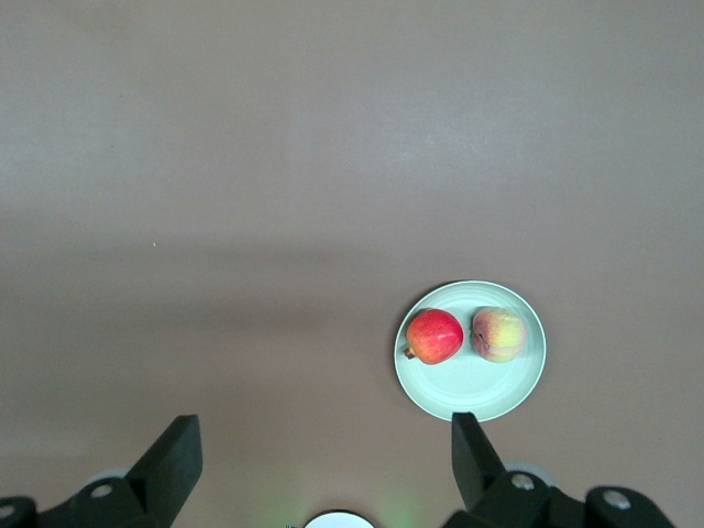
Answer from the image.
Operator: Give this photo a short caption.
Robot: Two fruits on a pale green plate
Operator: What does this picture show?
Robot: A pale green plate with a red pomegranate-like fruit and a yellow-pink peach-like fruit sits on a plain grey-brown surface, with black gripper fingers at the bottom edge.
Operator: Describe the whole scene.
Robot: A mostly empty, slightly glossy grey-brown surface fills the view, with soft shadows across it. Toward the lower right, a round pale green plate holds two fruits, one red and one yellow and pink. Two black gripper fingers reach in from the bottom, and part of a white round object shows between them.
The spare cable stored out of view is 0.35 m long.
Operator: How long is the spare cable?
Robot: The spare cable is 0.35 m long.
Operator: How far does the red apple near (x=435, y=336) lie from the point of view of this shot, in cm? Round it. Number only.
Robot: 56
